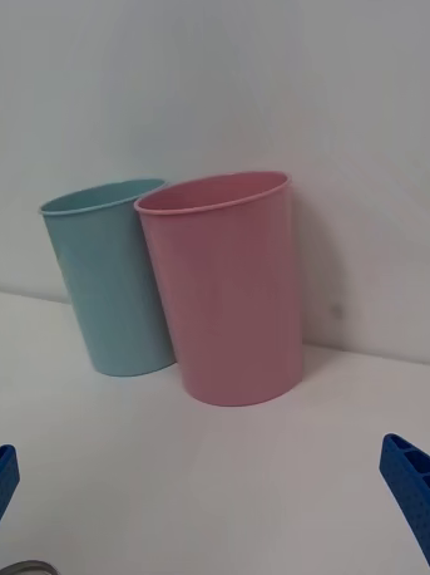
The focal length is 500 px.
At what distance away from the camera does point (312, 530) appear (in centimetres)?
37.0

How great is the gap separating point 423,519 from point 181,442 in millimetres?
406

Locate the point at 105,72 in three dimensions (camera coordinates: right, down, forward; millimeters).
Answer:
(-143, -282, 655)

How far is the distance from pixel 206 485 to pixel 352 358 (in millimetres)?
251

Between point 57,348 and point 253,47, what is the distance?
1.628 feet

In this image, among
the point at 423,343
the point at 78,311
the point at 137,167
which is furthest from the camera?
the point at 137,167

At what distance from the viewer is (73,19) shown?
65.2 centimetres

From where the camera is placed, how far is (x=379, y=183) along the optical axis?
0.514 m

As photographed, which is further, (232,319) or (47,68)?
(47,68)

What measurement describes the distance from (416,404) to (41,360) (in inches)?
19.96

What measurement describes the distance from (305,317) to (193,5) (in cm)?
37.9

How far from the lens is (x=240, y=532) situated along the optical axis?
37.7cm

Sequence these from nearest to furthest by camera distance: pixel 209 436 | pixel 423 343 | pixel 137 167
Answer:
pixel 209 436
pixel 423 343
pixel 137 167

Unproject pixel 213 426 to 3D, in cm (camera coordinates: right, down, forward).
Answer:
(-0.1, 14.5, 51.0)

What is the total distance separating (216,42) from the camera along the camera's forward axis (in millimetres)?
552

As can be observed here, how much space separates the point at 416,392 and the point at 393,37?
0.340 metres

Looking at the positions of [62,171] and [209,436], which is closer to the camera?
[209,436]

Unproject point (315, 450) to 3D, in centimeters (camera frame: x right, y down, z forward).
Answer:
(9.3, 15.1, 45.2)

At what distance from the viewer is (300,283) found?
613mm

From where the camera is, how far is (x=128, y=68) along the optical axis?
0.631m

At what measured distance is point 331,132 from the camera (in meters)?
0.520

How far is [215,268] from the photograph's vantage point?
474 millimetres

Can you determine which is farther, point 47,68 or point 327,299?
point 47,68
